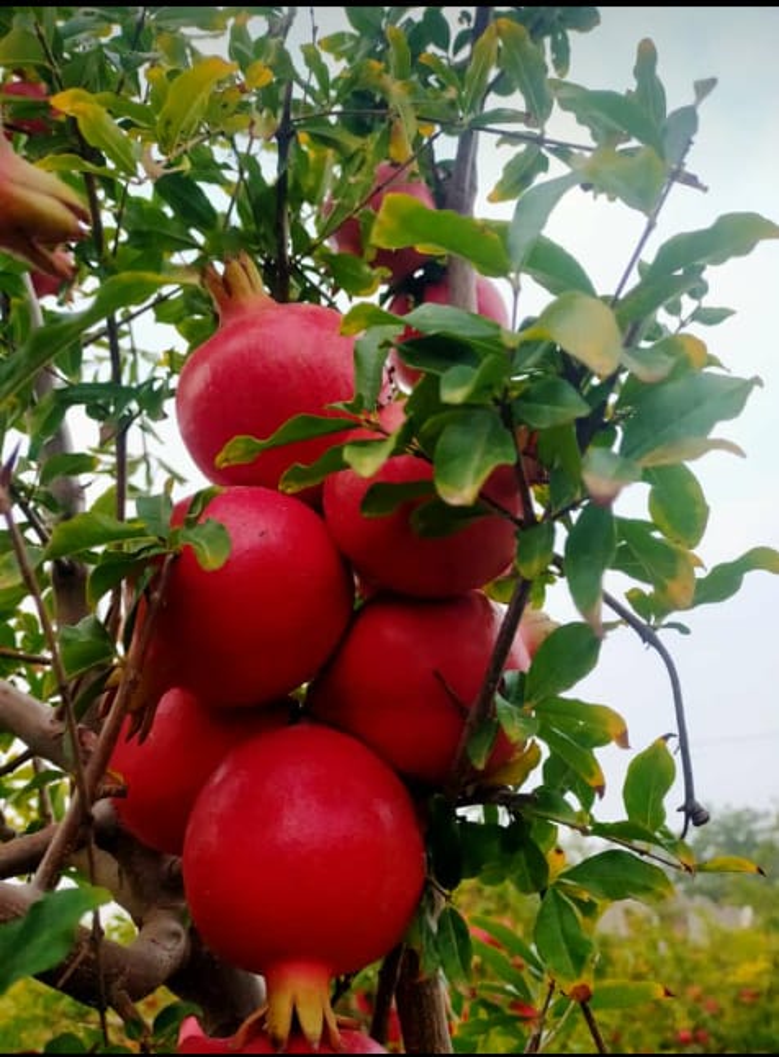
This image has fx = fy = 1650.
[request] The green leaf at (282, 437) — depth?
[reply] 614 millimeters
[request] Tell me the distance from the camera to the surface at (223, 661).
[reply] 627 millimeters
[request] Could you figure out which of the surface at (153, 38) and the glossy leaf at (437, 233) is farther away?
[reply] the surface at (153, 38)
